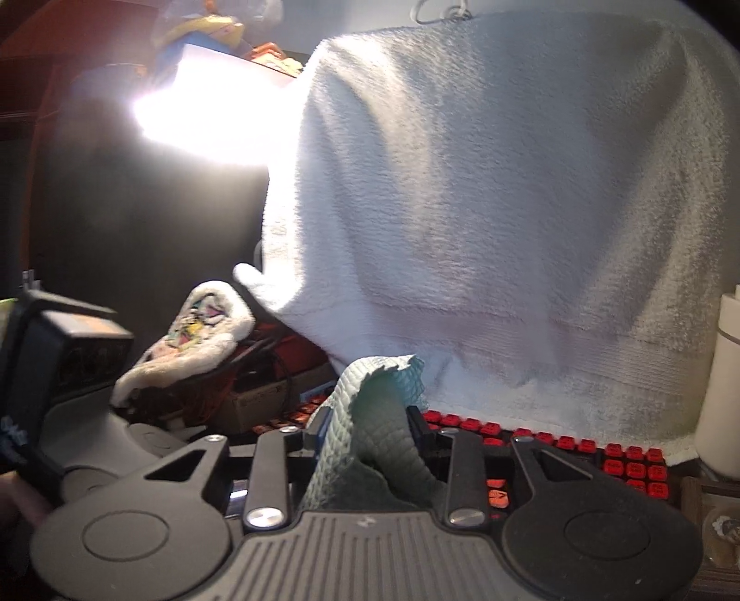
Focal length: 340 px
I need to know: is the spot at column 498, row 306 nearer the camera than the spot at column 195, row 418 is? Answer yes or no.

yes

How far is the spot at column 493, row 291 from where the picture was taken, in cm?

about 28.2 centimetres

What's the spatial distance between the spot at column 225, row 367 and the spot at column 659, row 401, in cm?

about 38.5 centimetres

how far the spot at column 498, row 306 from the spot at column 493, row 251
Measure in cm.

about 4.9 centimetres

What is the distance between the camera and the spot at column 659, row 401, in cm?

about 21.4 centimetres

